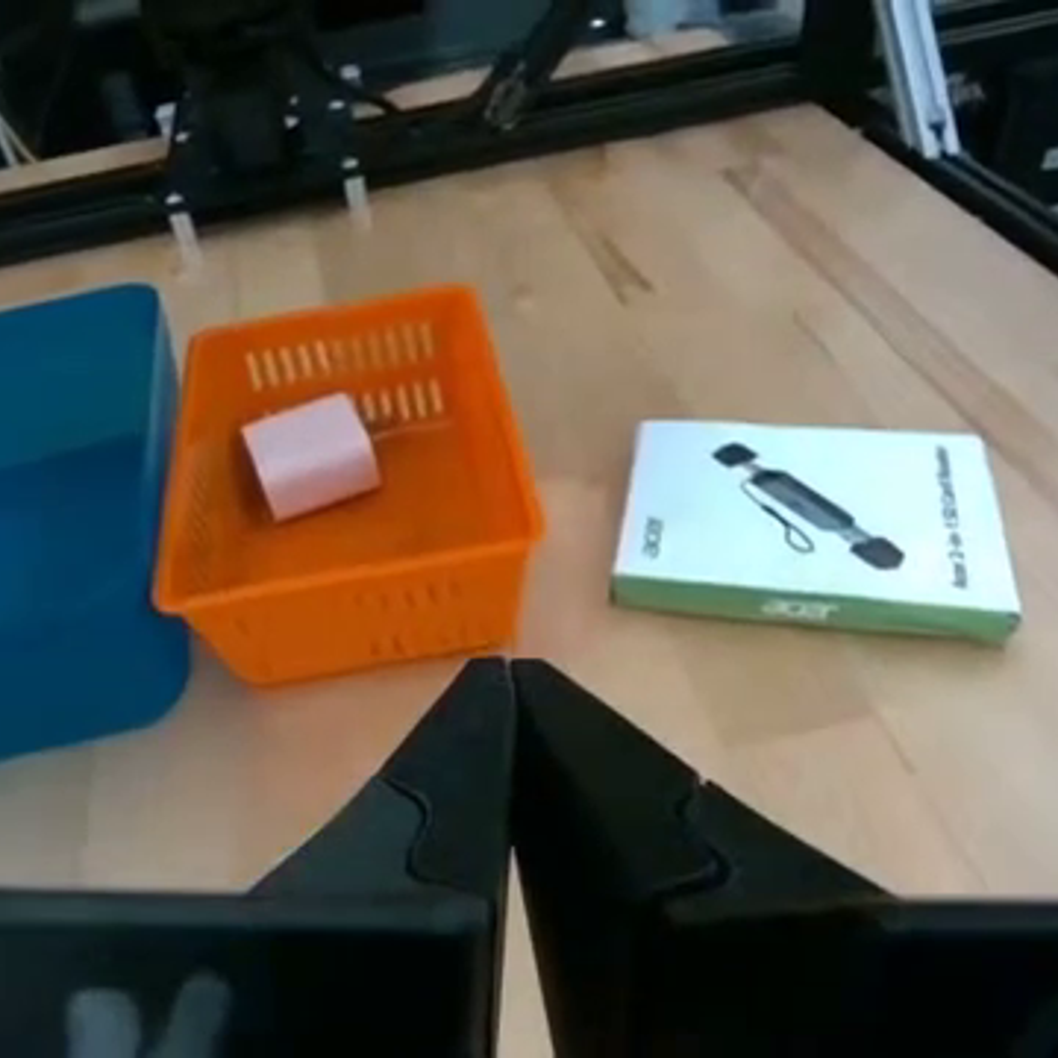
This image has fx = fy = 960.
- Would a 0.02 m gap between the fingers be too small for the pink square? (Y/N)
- Y
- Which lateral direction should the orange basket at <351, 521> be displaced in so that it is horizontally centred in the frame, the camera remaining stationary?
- right
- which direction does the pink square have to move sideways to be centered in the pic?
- right
